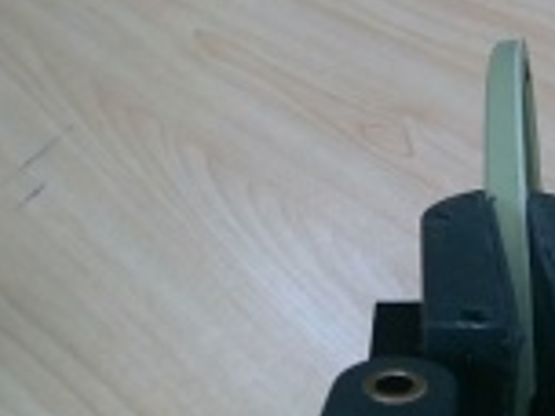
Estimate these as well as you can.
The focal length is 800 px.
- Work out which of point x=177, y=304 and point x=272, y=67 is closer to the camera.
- Point x=177, y=304 is nearer.
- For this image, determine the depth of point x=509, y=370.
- Its depth is about 7.5 cm.
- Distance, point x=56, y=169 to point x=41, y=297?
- Looks like 7.2 cm.
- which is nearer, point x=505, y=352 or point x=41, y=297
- Should be point x=505, y=352.
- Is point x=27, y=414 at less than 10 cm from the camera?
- No
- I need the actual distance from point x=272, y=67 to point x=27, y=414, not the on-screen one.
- ~19.0 cm
